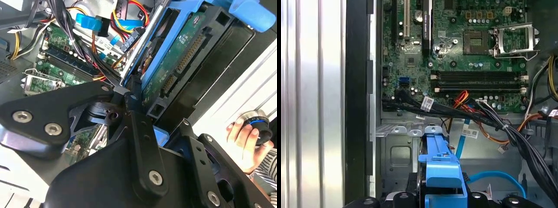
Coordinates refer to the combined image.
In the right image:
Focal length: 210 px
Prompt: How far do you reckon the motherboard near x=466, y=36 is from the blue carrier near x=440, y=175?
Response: About 29 cm

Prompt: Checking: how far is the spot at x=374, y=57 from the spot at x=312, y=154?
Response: About 26 cm

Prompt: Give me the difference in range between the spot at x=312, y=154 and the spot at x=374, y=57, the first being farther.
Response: About 17 cm

